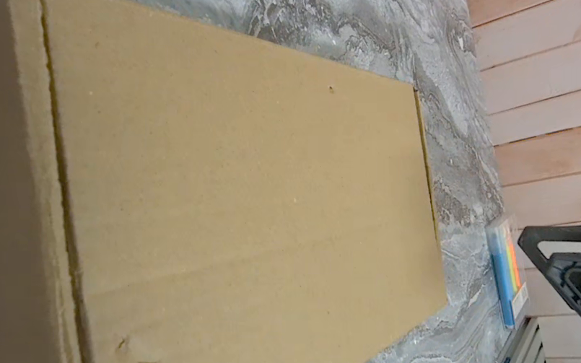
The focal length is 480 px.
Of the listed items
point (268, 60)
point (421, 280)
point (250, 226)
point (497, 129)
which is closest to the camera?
point (250, 226)

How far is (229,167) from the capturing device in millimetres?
209

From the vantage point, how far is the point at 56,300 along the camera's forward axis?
15.1cm

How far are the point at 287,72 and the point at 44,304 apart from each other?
0.478 feet

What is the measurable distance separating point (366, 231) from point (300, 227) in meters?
0.06

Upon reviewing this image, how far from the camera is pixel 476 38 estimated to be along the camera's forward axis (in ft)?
2.54

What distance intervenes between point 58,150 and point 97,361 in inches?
2.39

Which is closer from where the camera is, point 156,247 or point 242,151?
point 156,247

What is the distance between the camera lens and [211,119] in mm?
205

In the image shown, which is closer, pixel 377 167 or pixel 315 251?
pixel 315 251

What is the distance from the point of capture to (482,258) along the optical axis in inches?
23.31

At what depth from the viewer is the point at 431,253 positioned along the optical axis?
0.35m

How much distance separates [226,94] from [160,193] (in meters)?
0.05

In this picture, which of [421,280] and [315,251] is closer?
[315,251]

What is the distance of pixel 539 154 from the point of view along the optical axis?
2.416 feet

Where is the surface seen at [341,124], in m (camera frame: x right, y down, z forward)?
(0.031, -0.030, 0.280)

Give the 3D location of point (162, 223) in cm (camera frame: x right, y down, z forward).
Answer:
(-4.3, 1.4, 18.1)

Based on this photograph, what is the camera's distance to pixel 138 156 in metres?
0.18

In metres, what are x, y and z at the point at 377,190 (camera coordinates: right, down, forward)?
(0.057, 0.006, 0.303)

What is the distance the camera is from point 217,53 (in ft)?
0.70

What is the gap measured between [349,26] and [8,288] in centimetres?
32.2

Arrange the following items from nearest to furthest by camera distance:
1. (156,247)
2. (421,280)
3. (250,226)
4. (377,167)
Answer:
1. (156,247)
2. (250,226)
3. (377,167)
4. (421,280)

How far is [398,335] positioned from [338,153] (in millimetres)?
115
